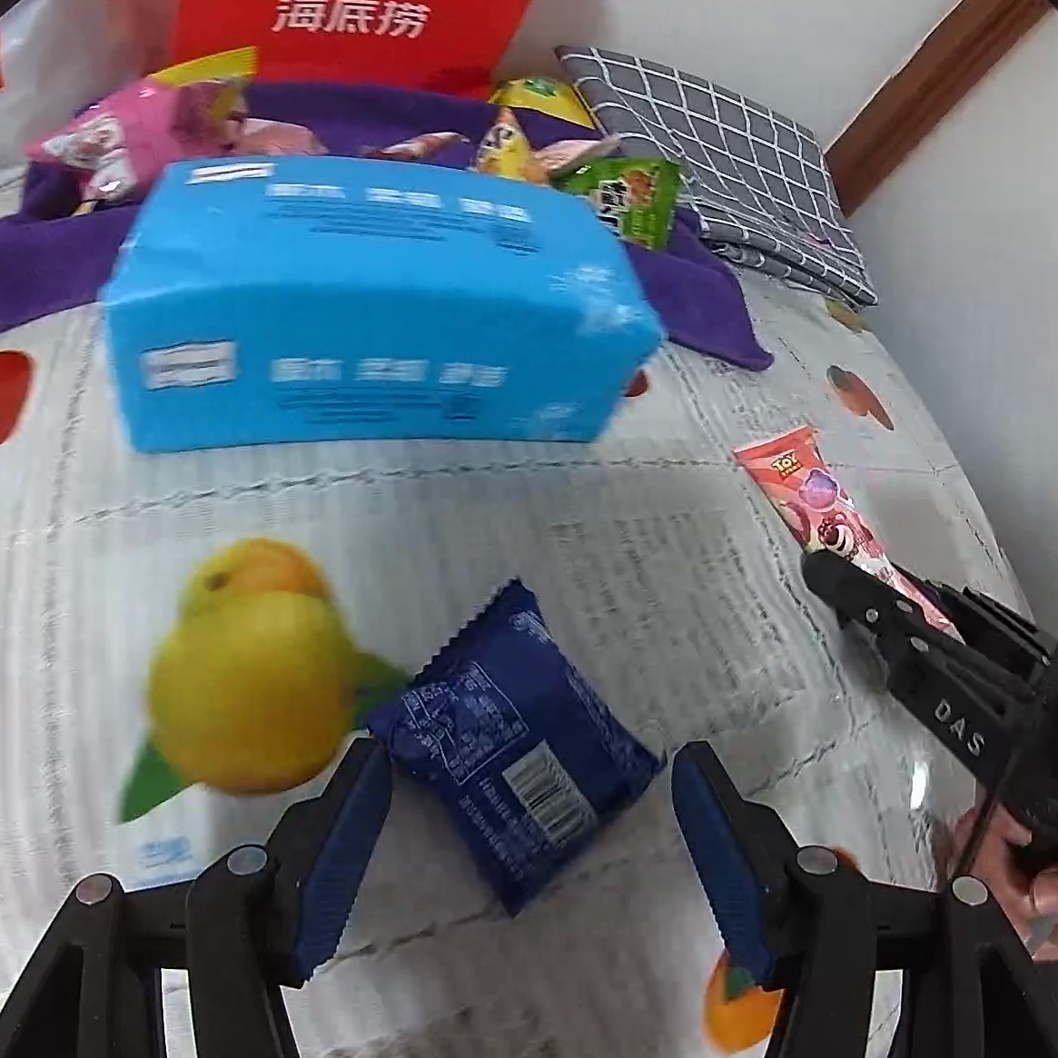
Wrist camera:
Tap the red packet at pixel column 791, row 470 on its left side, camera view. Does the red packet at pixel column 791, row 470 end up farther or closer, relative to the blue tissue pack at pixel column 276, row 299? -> farther
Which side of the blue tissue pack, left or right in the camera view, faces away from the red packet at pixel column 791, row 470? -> left
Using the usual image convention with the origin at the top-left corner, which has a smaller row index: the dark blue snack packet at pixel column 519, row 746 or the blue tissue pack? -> the blue tissue pack
